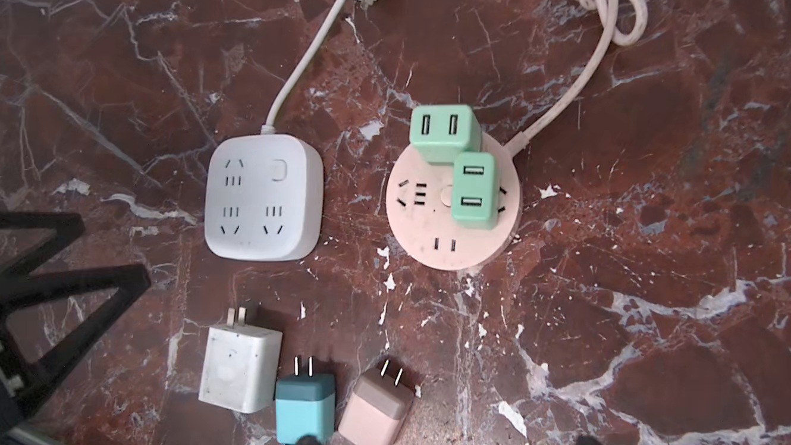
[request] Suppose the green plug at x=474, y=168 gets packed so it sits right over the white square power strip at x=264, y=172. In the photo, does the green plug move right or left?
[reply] Left
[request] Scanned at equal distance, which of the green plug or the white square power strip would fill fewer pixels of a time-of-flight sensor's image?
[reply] The green plug
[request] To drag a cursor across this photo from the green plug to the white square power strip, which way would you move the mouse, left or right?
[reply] Left
